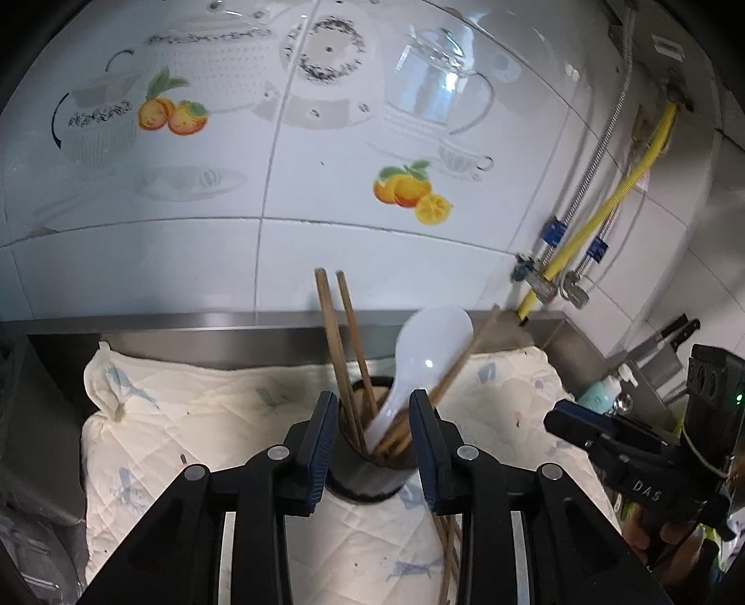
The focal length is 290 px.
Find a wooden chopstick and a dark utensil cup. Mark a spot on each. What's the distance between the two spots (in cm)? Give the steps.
Wooden chopstick: pixel (340, 274), depth ≈ 26.3 cm
Dark utensil cup: pixel (355, 477), depth ≈ 24.0 cm
Offset in the image plane ≈ 19.0 cm
Depth offset = 26.3 - 24.0 = 2.3 cm
Total distance = √(offset in the image plane² + depth offset²) = √(19.0² + 2.3²) = 19.1 cm
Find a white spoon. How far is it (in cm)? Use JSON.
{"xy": [430, 341], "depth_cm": 27.4}
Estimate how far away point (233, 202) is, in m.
0.215
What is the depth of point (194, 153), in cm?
16.9
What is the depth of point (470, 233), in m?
0.335
